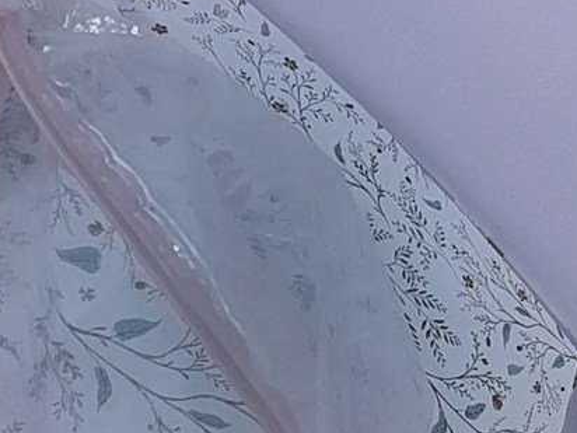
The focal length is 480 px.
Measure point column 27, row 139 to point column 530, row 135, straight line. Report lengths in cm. 46.3 centimeters
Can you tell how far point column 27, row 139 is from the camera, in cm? 32.3 centimeters
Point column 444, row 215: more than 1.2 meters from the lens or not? No
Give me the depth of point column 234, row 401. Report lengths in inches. 11.8 inches
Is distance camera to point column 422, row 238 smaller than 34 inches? Yes
